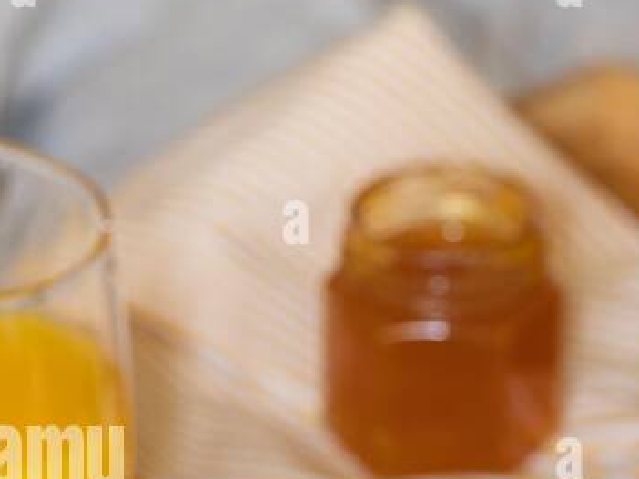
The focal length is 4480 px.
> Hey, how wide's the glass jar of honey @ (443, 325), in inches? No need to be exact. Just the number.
2
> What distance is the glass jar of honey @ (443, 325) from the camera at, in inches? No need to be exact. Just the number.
39
